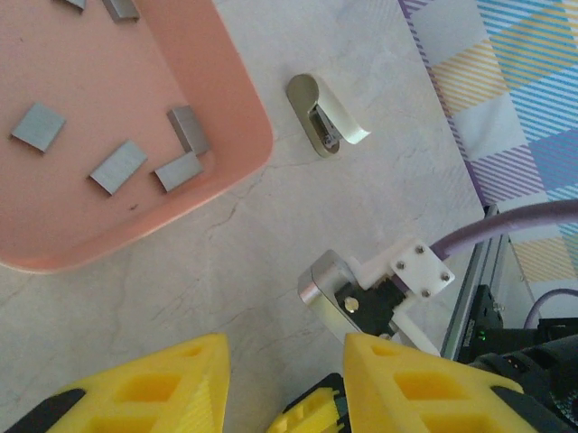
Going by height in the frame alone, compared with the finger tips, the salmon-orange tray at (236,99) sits higher.
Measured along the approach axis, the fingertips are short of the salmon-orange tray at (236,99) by 5 inches.
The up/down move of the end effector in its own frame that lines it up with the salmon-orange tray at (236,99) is 2 inches up.
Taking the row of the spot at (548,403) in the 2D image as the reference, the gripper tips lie above it.
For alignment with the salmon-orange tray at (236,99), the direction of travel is left.
